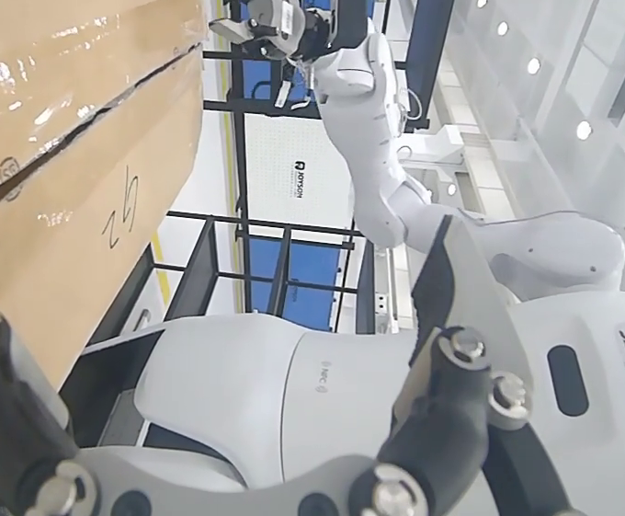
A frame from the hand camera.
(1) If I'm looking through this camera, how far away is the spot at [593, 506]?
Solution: 37.6 centimeters
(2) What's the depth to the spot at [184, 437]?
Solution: 52.9 centimeters
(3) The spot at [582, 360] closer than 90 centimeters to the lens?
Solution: yes
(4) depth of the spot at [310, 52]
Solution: 52.0 centimeters
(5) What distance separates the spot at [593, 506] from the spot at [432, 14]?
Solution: 91.5 centimeters
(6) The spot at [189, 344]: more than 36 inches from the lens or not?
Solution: no
